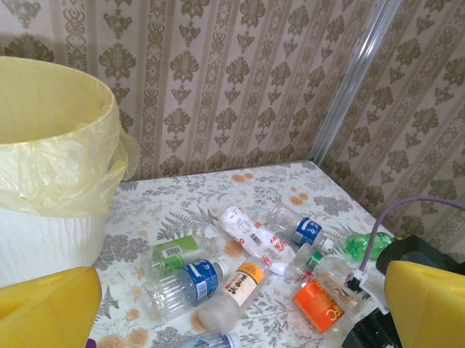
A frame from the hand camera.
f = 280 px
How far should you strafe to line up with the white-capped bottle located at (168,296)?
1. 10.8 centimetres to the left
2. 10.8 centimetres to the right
1. 10.8 centimetres to the left
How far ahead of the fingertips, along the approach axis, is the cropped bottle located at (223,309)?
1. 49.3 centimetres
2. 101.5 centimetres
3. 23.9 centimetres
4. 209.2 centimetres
3. 23.9 centimetres
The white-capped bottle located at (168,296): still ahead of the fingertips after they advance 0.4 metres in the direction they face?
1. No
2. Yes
1. No
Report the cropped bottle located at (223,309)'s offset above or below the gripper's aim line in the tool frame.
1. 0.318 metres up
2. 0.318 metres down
2. 0.318 metres down
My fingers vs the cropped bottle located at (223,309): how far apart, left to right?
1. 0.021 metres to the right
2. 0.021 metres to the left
2. 0.021 metres to the left
